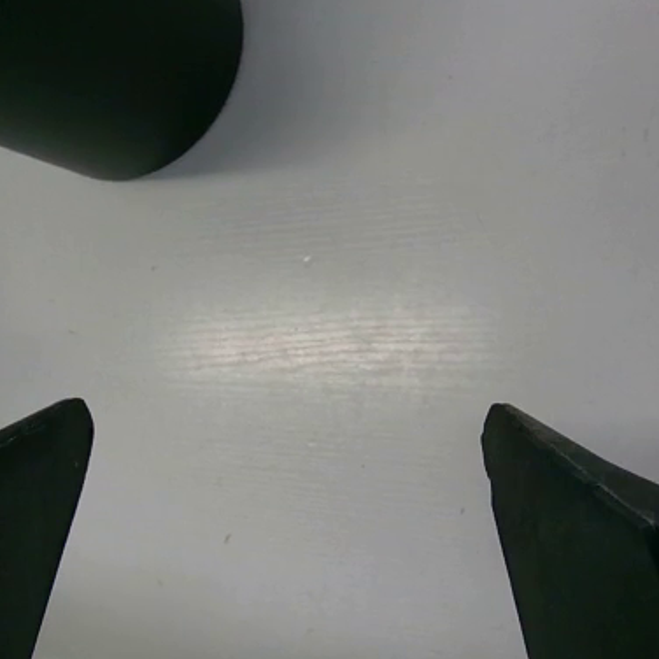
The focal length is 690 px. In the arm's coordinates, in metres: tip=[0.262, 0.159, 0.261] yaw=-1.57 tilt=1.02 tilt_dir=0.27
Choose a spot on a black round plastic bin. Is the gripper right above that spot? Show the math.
Black round plastic bin: pixel (74, 42)
Spot straight below the gripper: (482, 406)
Offset right in the image ≈ -0.158 m
Offset up in the image ≈ 0.169 m
Image right, in the arm's axes = (cos(yaw), sin(yaw)) = (cos(-1.57), sin(-1.57)) = (0.001, -1.000)
Image up, in the arm's axes = (-sin(yaw), cos(yaw)) = (1.000, 0.001)
Move = offset right × image right + offset up × image up = -0.158 × (0.001, -1.000) + 0.169 × (1.000, 0.001) = (0.169, 0.158) m
Goal = tip + move = (0.262, 0.159) + (0.169, 0.158) = (0.431, 0.317) m
Distance to move = √(0.169² + 0.158²) = 0.231 m
Lined up (within 0.02 m)? 0.231 ≥ 0.02, so no
